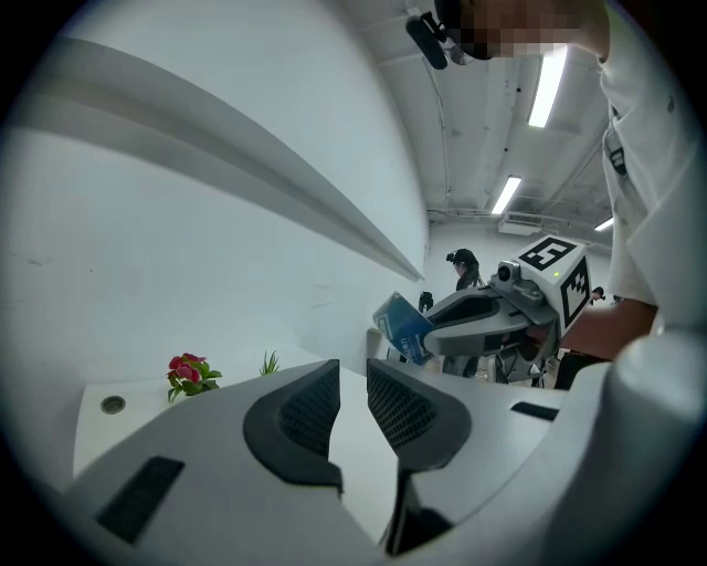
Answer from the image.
pixel (x=331, y=353) camera depth: 101.3 centimeters
pixel (x=291, y=187) range from camera: 58.5 centimeters
pixel (x=340, y=280) z distance from camera: 99.2 centimeters
